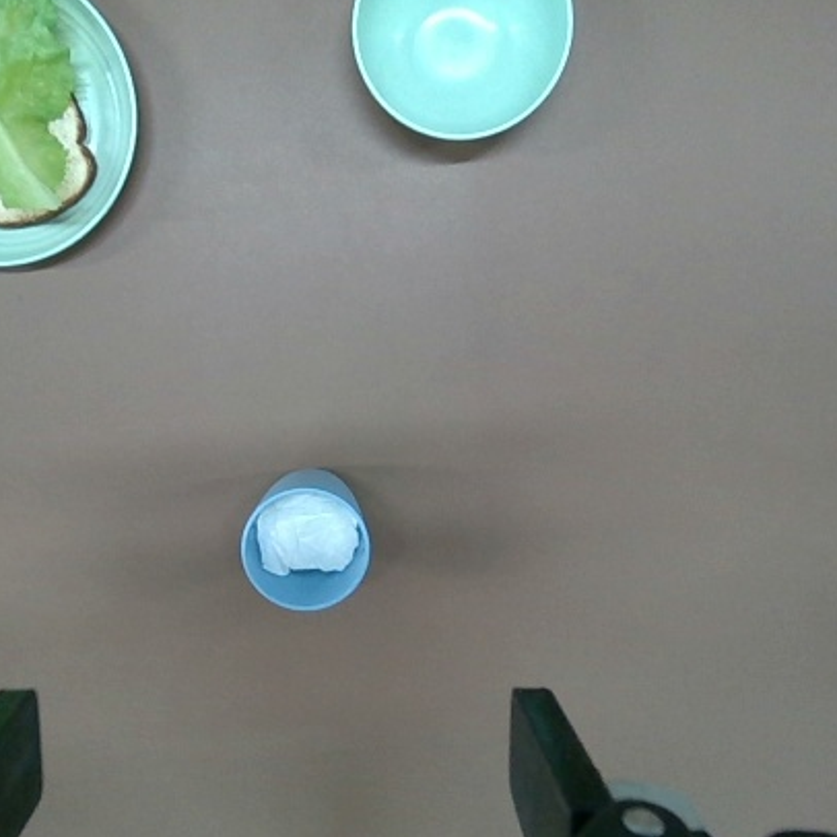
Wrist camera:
| depth reading for the blue cup at column 302, row 590 | 20.5 inches |
